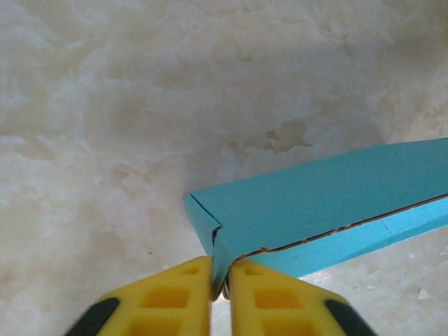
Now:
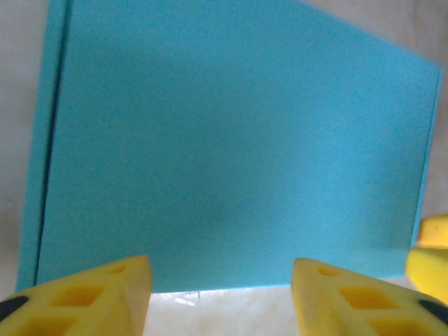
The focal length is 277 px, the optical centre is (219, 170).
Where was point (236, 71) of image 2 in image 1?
[215, 128]
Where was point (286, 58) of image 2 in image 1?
[247, 110]
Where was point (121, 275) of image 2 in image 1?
on the gripper
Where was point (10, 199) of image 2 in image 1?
[112, 225]
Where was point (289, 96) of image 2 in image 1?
[255, 133]
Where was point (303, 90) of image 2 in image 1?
[264, 126]
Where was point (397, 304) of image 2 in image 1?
on the gripper
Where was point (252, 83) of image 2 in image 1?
[227, 133]
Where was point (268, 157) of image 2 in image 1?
[247, 174]
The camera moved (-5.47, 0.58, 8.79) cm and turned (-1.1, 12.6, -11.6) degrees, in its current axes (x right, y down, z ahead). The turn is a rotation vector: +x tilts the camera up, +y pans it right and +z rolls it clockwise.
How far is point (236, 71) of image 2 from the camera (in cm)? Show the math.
Match in image 1: (215, 128)
Lens distortion: small
Corrected for the turn = (215, 128) rotated by (1.1, -12.6, 11.6) degrees = (163, 115)
Parallax in x = 163 − 236 = -73 px
Pixels from centre = 163 − 219 = -56 px
Depth = (focal length × move right − pixels from centre × move ahead) / parallax = (277 × (-5.47) − (-56) × 8.79) / (-73) = (-1515.19 − (-492.24)) / (-73) = -1022.95 / (-73) = 14.0 cm
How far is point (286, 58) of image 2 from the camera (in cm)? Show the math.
Match in image 1: (247, 110)
Lens distortion: small
Corrected for the turn = (247, 110) rotated by (1.1, -12.6, 11.6) degrees = (198, 105)
Parallax in x = 198 − 286 = -88 px
Pixels from centre = 198 − 219 = -21 px
Depth = (focal length × move right − pixels from centre × move ahead) / parallax = (277 × (-5.47) − (-21) × 8.79) / (-88) = (-1515.19 − (-184.59)) / (-88) = -1330.6 / (-88) = 15.1 cm
